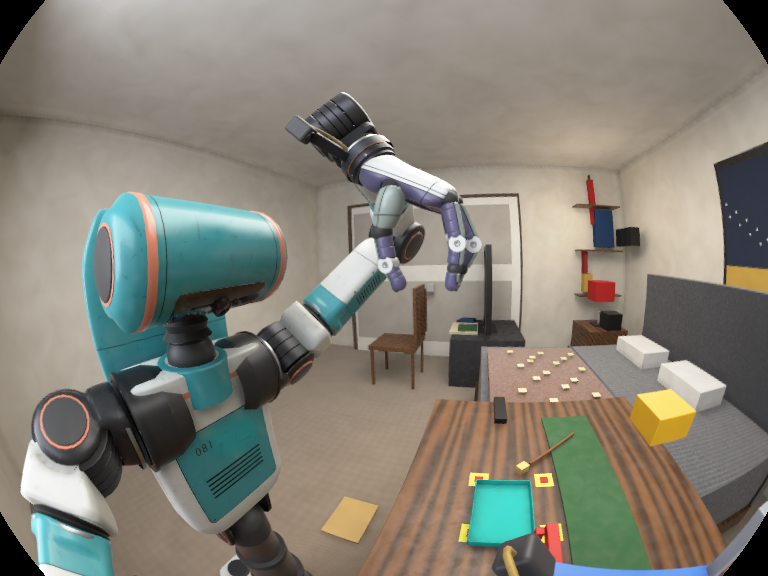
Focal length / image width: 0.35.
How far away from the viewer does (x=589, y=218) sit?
2878mm

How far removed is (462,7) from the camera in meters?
0.771

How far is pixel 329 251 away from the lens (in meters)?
4.286

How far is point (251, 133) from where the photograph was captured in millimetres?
2060

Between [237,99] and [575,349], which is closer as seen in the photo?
[237,99]

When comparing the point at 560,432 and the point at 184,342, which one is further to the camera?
the point at 560,432

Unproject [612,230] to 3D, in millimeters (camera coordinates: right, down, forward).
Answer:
(3088, -777, 2636)

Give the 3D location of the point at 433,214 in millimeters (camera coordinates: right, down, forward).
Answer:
(676, -1004, 3527)

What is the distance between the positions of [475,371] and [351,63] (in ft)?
9.648

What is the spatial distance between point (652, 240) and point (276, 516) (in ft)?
14.310

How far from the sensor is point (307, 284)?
409.3 centimetres

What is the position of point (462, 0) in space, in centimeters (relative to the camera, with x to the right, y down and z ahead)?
(38.4, -140.7, 72.0)

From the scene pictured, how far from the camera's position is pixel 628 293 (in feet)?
8.723

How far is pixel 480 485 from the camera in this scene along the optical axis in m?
0.578

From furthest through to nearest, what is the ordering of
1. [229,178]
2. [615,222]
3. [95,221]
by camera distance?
[615,222], [229,178], [95,221]

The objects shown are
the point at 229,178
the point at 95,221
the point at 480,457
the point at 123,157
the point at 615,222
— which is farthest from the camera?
the point at 615,222

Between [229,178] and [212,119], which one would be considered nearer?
[212,119]

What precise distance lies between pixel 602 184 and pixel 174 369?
14.661 feet

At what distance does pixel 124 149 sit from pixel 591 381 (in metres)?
3.977

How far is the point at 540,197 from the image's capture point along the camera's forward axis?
122.21 inches

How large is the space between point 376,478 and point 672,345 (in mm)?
2603

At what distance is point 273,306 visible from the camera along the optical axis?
11.007 feet

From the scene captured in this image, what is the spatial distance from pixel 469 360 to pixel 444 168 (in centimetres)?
262.1
